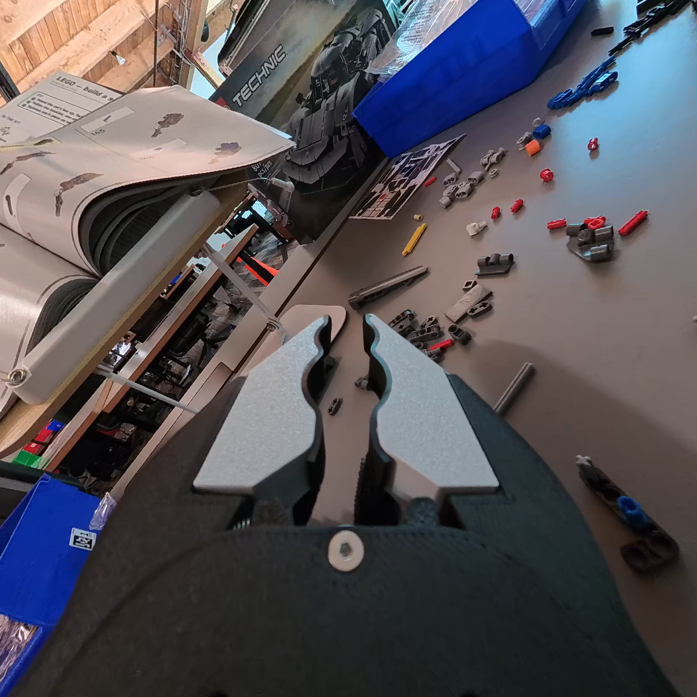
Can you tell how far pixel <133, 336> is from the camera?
325.1 cm
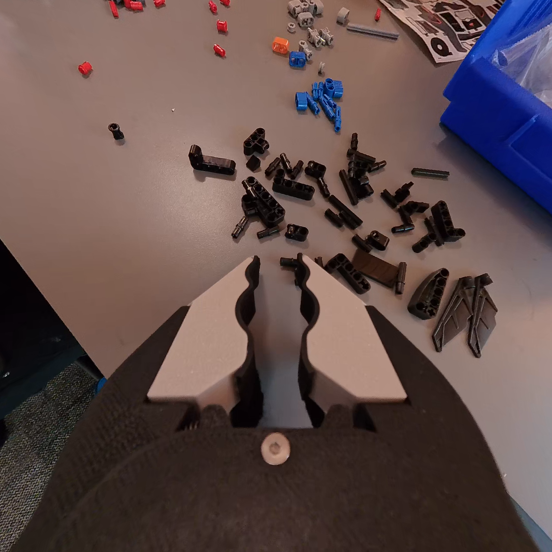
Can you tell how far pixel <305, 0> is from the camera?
25.3 cm
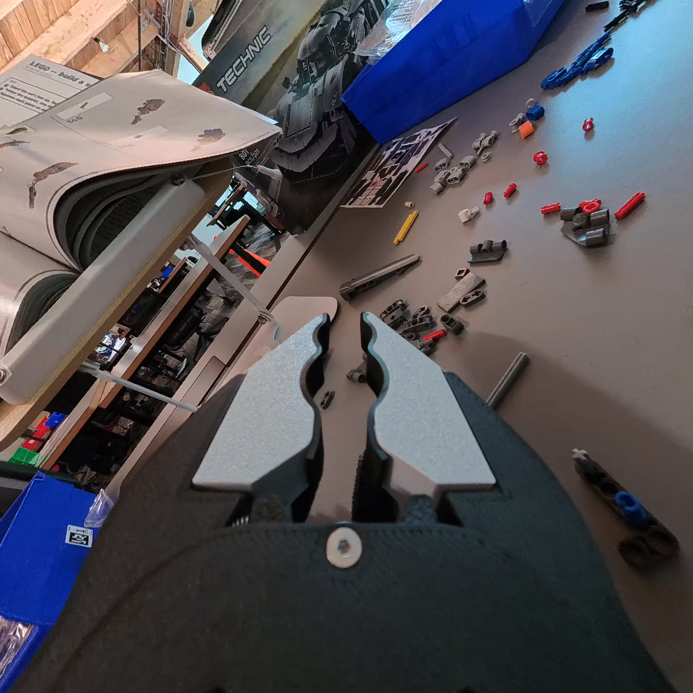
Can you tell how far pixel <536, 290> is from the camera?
17.0 cm
